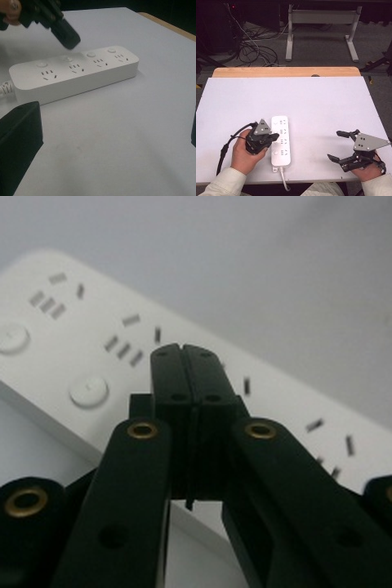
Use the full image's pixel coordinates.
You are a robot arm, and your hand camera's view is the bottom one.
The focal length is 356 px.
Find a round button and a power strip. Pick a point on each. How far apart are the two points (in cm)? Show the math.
Round button: pixel (88, 392), depth ≈ 13.6 cm
Power strip: pixel (47, 325), depth ≈ 15.1 cm
Difference across the image ≈ 3.5 cm
Depth difference = 15.1 - 13.6 = 1.5 cm
Distance = sqrt(difference across the image^2 + depth difference^2) = sqrt(3.5^2 + 1.5^2) = 3.8 cm
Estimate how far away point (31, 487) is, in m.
0.065
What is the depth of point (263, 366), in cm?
14.3
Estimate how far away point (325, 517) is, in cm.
5.5
